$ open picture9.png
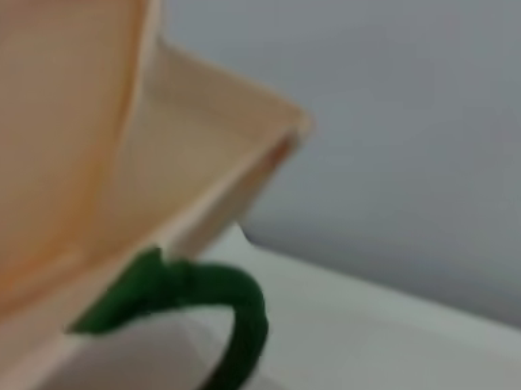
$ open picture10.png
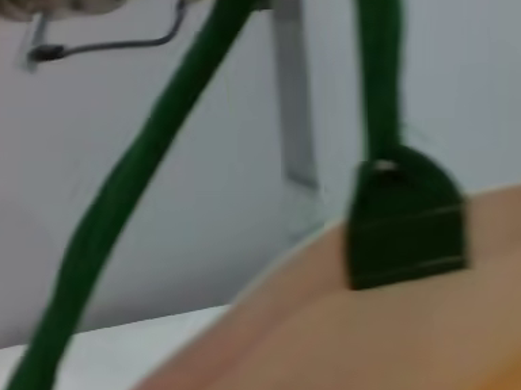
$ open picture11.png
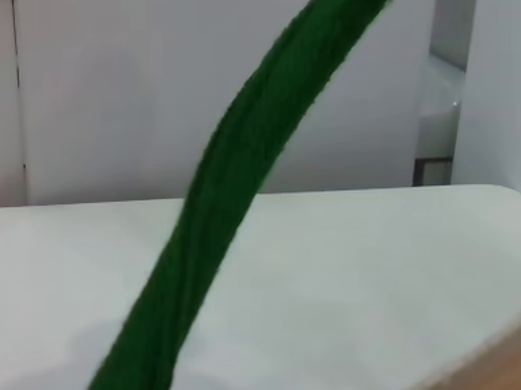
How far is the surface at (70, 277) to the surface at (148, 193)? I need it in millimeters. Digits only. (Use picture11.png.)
161
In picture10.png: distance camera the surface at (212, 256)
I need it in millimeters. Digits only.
796
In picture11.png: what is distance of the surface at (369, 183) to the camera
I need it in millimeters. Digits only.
715
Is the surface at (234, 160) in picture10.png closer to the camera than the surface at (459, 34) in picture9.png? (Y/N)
N
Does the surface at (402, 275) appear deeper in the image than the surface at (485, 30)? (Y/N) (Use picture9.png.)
Y
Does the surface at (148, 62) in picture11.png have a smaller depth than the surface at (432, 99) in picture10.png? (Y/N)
Y
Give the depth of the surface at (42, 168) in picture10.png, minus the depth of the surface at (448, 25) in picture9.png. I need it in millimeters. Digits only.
325
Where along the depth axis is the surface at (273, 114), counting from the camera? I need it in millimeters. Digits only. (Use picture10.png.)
788
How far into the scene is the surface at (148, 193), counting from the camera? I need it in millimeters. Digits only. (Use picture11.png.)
667
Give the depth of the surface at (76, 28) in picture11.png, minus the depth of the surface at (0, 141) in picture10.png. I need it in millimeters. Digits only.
-98
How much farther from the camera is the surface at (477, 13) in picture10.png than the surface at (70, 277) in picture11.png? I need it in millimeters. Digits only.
189
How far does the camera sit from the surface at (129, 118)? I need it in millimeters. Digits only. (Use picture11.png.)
641
